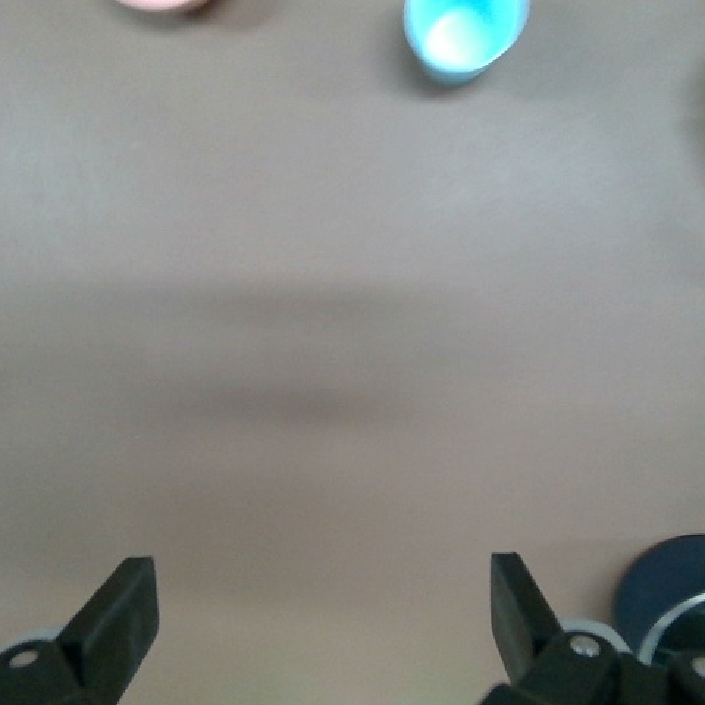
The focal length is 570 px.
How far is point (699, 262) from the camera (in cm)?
47.2
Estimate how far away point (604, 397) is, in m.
0.507
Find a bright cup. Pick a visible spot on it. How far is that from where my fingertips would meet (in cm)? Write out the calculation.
Where the fingertips would meet: pixel (326, 561), depth ≈ 16.4 cm
Bright cup: pixel (456, 37), depth ≈ 45.0 cm
Forward = object depth − fingertip depth = 45.0 − 16.4 = 28.6 cm
Right of the fingertips ≈ 8.4 cm
Down from the fingertips ≈ -31.3 cm
Distance = √(forward² + right² + down²) = √(28.6² + 8.4² + (-31.3)²) = 43.2 cm
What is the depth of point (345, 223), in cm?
49.8
